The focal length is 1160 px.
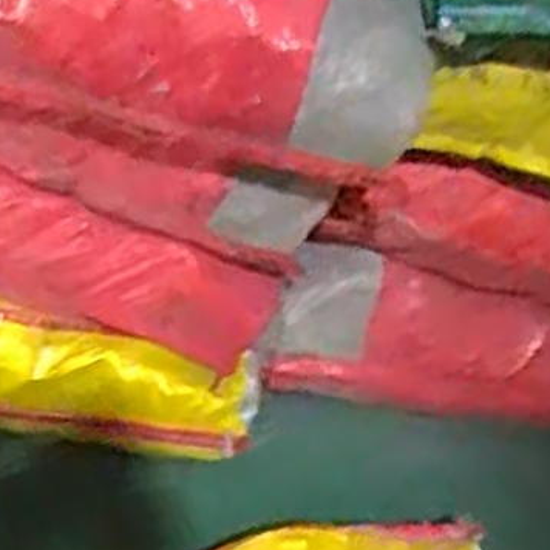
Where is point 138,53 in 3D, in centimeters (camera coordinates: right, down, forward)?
(-8.2, -13.3, 68.9)

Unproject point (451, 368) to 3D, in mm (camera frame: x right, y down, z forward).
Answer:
(146, 77, 992)

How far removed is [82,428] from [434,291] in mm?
315

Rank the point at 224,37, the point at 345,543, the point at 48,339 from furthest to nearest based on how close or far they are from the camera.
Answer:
1. the point at 48,339
2. the point at 345,543
3. the point at 224,37

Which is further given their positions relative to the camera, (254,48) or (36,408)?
(36,408)

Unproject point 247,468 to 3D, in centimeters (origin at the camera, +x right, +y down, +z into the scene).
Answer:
(-2.4, 16.8, 102.6)

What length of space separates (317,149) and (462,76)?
126mm

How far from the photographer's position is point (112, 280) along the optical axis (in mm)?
898

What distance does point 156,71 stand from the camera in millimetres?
697

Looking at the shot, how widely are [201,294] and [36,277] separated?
0.131m

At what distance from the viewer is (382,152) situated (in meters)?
0.736

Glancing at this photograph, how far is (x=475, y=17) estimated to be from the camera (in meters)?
0.675

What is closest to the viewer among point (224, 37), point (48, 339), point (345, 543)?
point (224, 37)

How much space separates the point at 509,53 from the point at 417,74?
4.05 inches

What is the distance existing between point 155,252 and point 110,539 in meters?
0.298

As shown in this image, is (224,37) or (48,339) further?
(48,339)

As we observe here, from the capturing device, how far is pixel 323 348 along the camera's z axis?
990 mm

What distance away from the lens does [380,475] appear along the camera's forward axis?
103.0cm

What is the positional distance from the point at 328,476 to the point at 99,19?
50.6cm

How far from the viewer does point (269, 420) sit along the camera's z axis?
1.022 meters

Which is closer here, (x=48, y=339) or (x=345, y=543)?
(x=345, y=543)

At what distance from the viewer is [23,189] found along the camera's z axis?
0.859m

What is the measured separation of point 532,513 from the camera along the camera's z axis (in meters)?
1.012
